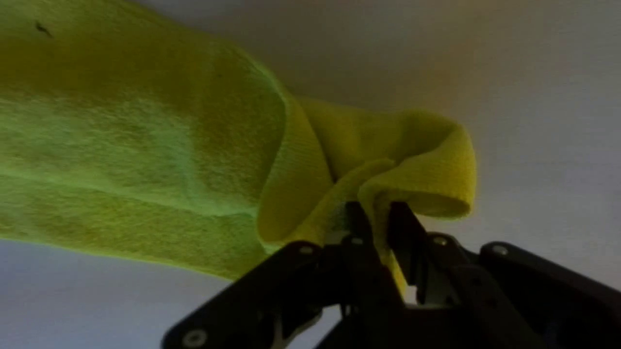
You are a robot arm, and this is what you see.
Operator: Work out which of the yellow-green cloth at [145, 160] and the spot at pixel [79, 255] is closer to the camera.
Robot: The yellow-green cloth at [145, 160] is the nearer one.
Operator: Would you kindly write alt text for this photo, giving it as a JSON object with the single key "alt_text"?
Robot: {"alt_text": "Close view of a dark gripper at the folded end of a yellow-green cloth on a light surface"}
Operator: What's the depth to the spot at pixel [119, 77] in cm?
Robot: About 19.0 centimeters from the camera.
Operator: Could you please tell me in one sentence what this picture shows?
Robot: A black robotic gripper is at a bunched-up end of a yellow-green cloth lying on a pale surface.
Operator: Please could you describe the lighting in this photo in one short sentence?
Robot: The lighting is dim, with much of the scene in shadow.
